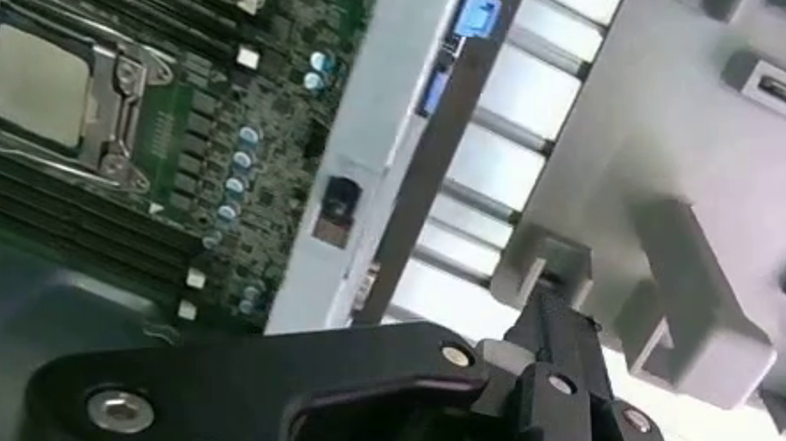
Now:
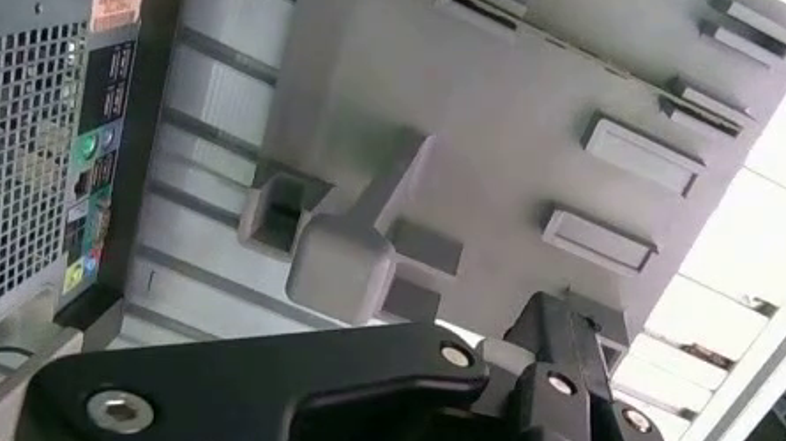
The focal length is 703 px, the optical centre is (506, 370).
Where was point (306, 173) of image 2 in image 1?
[567, 238]
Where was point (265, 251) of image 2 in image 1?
hidden
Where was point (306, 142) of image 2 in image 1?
[573, 209]
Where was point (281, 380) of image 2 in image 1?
on the gripper
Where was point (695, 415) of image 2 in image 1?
out of view
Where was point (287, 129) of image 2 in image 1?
[556, 198]
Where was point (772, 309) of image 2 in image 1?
out of view
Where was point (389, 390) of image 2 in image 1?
on the gripper
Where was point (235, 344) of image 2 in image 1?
on the gripper
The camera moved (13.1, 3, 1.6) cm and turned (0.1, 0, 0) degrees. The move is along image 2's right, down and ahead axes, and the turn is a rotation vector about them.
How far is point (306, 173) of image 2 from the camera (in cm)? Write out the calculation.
Same point in image 1: (567, 238)
Lens distortion: small
Corrected for the turn = (567, 238) rotated by (-0.1, 0, 0) degrees = (567, 239)
Disparity in x = 567 − 306 = 261 px
Pixels from centre = 567 − 506 = 61 px
Depth = (focal length × move right − pixels from centre × move ahead) / disparity = (703 × 13.1 − 61 × 1.6) / 261 = (9209.3 − 97.6) / 261 = 9111.7 / 261 = 34.9 cm
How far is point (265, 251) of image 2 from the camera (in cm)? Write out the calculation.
Same point in image 1: hidden, so can't triangulate
Depth ≈ 32.9 cm
